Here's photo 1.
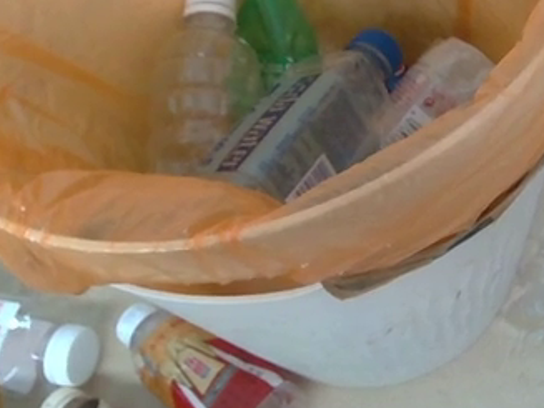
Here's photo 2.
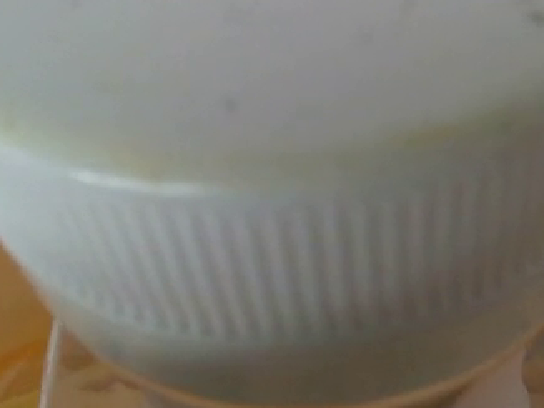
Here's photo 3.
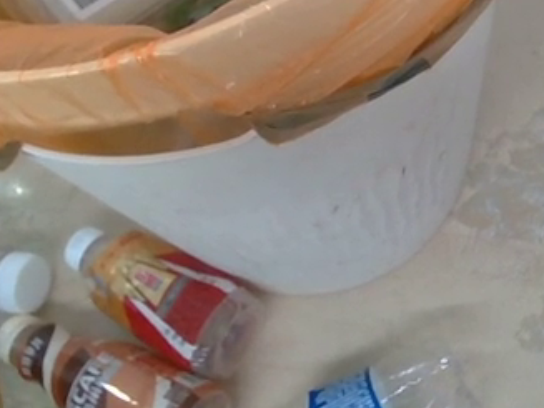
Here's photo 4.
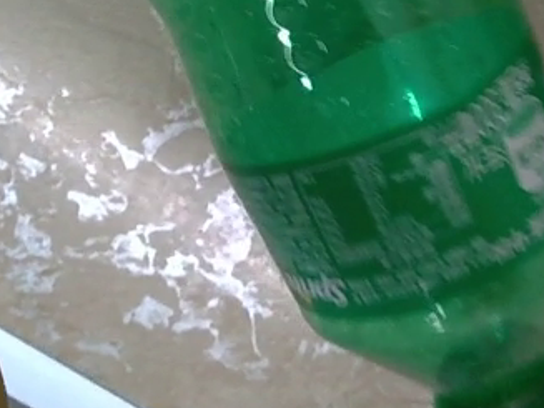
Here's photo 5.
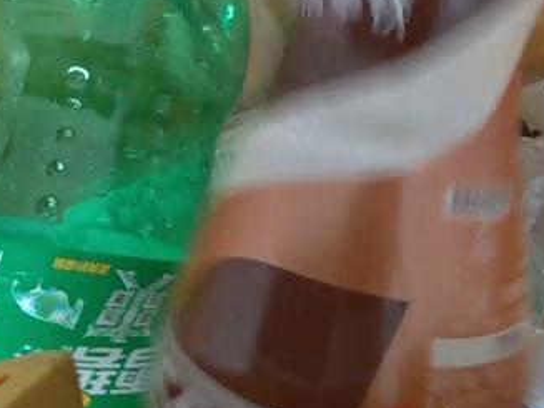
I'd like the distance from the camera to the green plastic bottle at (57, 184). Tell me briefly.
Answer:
I'd say 0.132 meters.
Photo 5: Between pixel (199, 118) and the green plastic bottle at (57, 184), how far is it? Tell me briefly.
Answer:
roughly 0.034 meters
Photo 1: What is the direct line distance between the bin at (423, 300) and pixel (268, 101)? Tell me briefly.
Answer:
Roughly 0.129 meters in a straight line.
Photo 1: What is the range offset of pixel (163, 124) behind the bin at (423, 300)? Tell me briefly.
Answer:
Pixel (163, 124) is 0.089 meters farther back.
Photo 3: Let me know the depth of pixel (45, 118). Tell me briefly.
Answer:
Close to 0.172 meters.
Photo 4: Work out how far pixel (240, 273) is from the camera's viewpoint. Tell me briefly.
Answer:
0.172 meters or so.
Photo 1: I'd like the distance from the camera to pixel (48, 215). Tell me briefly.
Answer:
I'd say 0.180 meters.
